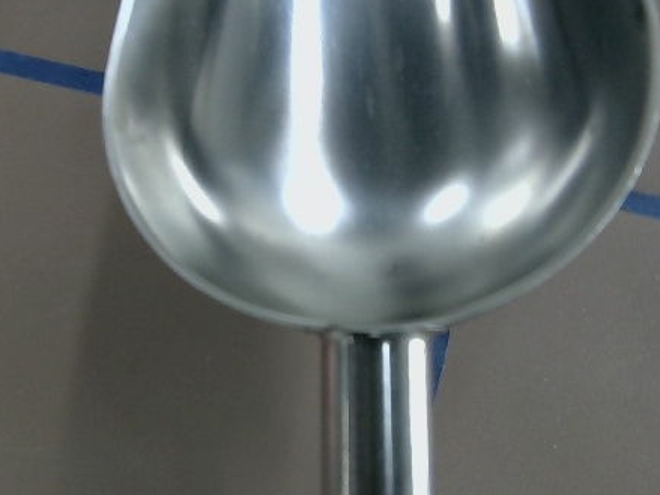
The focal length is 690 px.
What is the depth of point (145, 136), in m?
0.141
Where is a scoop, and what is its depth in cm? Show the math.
Location: (382, 94)
Opposite edges: (145, 236), (593, 236)
Apparent size = 593 - 145 = 448 px
Real size: about 8.9 cm
Distance = focal length * real size / apparent size = 690 * 8.9 / 448 = 13.7 cm
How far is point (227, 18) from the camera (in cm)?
14.7
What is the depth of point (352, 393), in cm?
11.8
